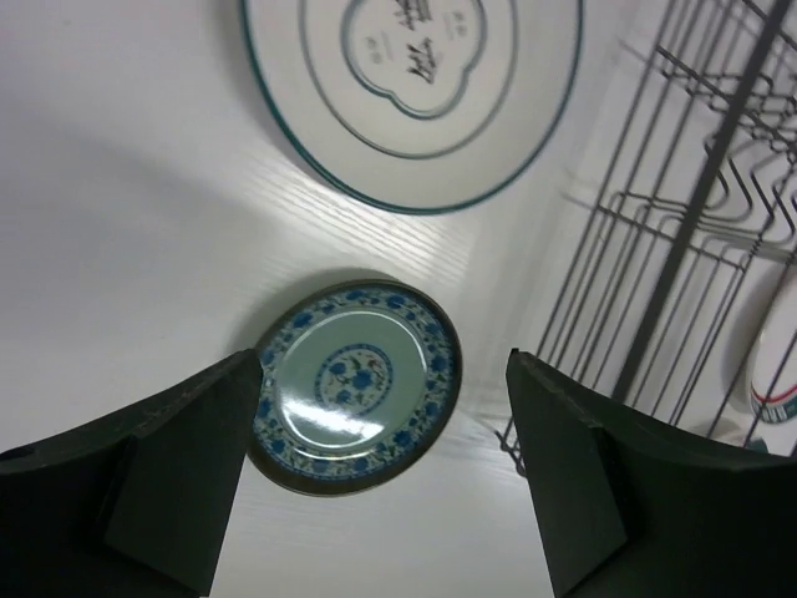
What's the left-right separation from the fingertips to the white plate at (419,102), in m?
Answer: right: 0.017 m
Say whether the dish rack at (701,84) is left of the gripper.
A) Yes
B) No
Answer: B
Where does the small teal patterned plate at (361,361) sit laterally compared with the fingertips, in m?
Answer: left: 0.020 m
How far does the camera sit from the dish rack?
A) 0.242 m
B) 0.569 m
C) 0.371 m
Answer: C
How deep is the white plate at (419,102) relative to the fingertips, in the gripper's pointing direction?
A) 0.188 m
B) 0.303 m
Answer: A
